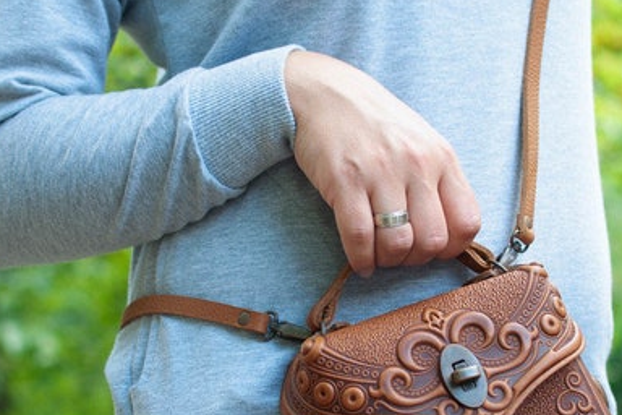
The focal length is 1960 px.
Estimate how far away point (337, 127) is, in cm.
100.2
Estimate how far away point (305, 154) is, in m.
1.02
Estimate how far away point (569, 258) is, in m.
1.08
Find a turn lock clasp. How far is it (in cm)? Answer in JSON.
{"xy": [464, 375], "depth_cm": 99.3}
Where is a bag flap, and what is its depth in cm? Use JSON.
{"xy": [413, 352], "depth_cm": 99.8}
